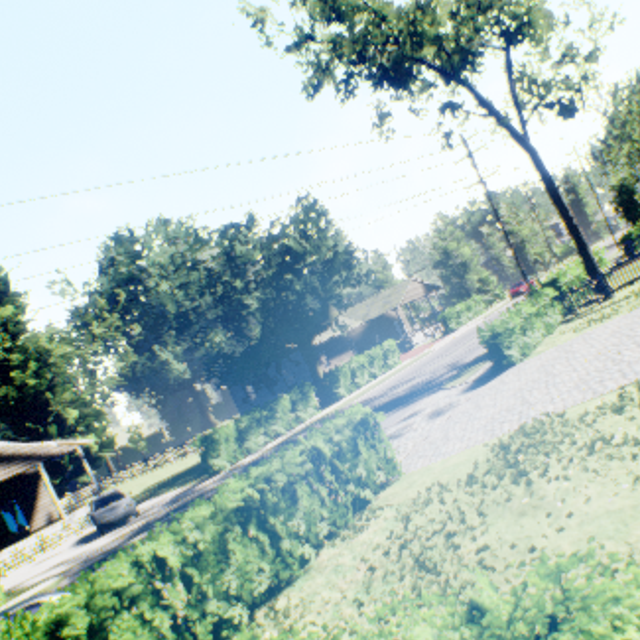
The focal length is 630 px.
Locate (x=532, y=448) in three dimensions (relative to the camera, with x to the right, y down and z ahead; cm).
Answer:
(357, 214, 1011)

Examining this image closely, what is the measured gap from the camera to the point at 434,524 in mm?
9932

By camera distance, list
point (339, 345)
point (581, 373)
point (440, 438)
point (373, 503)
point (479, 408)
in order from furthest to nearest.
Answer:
point (339, 345), point (479, 408), point (440, 438), point (581, 373), point (373, 503)

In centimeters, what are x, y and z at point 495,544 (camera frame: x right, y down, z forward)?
(238, 303, 817)

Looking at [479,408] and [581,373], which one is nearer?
[581,373]

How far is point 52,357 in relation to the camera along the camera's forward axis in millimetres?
64865

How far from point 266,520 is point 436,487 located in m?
3.21

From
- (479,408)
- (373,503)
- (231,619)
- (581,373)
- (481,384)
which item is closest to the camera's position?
(231,619)

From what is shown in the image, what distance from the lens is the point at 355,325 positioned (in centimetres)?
6226

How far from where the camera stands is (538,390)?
15.8m

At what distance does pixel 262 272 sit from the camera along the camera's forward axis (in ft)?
134

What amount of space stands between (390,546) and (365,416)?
15.6 ft

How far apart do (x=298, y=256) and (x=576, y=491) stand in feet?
107

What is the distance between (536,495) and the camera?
27.9 feet

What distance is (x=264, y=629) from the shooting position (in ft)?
32.1

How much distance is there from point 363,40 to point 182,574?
85.4 ft

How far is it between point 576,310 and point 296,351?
31464 mm

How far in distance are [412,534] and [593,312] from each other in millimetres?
21432

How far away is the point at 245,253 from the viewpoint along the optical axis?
40.6 metres

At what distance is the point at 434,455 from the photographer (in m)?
15.0

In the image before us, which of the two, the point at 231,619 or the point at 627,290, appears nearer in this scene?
the point at 231,619

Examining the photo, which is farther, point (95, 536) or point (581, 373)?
point (95, 536)

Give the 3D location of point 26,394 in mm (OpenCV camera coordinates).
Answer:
(-26389, 6988, 60200)
